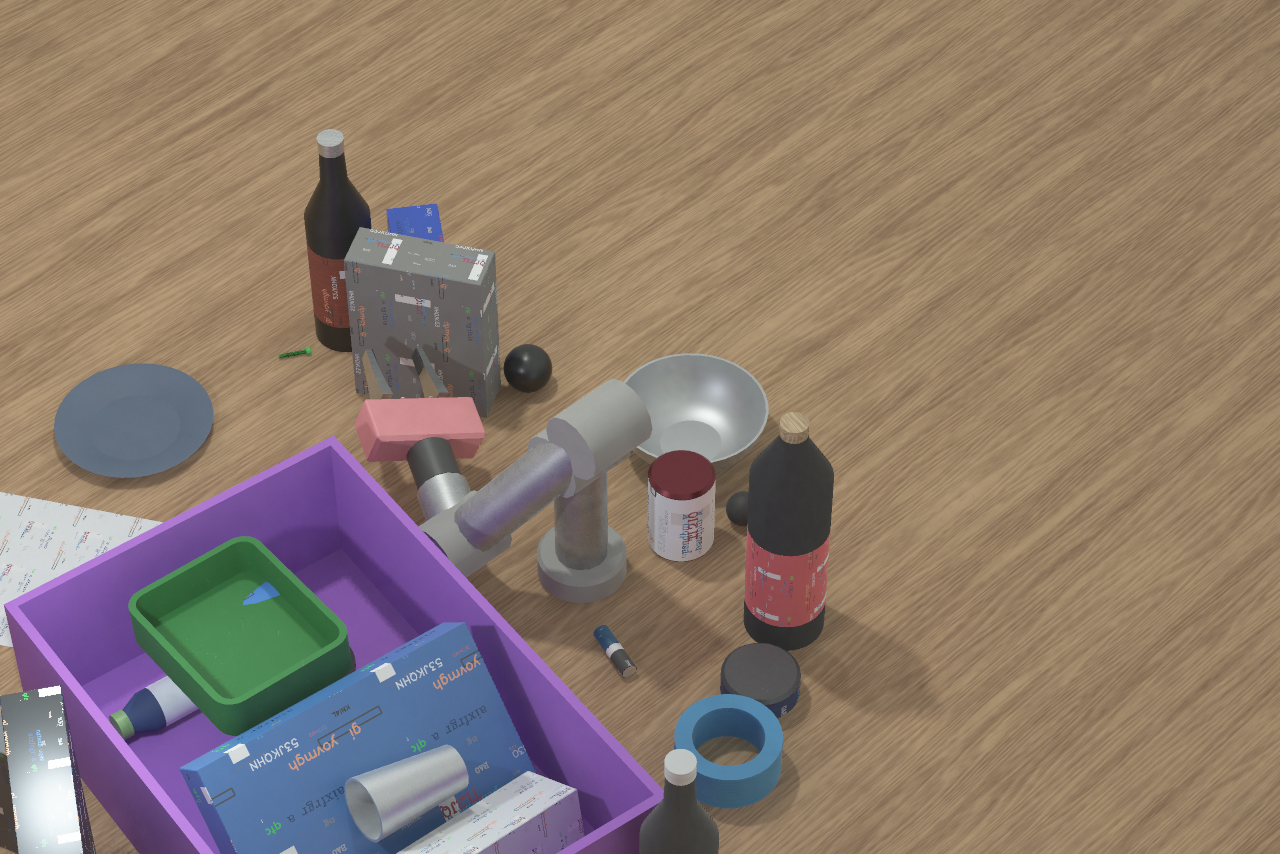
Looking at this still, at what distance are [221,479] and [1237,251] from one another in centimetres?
126.2

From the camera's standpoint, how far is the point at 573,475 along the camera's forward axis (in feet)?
10.668

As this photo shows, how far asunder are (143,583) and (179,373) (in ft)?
1.353

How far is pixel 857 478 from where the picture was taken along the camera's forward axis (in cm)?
353.9

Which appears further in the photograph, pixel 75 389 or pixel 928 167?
pixel 928 167

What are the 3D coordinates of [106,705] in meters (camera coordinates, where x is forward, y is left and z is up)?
(3.307, 0.566, -0.296)

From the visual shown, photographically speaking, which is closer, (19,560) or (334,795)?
(334,795)

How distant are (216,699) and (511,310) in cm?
80.2

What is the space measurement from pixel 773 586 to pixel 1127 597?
41.4 centimetres

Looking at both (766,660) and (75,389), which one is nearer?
(766,660)

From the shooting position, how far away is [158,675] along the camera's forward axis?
10.944 ft

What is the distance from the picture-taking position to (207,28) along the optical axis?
4092 millimetres

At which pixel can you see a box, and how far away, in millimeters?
(424, 314), 3506 millimeters

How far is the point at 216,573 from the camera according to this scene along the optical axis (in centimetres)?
325.5

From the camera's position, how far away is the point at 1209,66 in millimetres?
4042

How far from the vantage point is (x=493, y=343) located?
3.564 metres

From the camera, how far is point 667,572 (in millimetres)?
3441

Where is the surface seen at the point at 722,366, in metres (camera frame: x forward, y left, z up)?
(3.587, -0.095, 0.070)
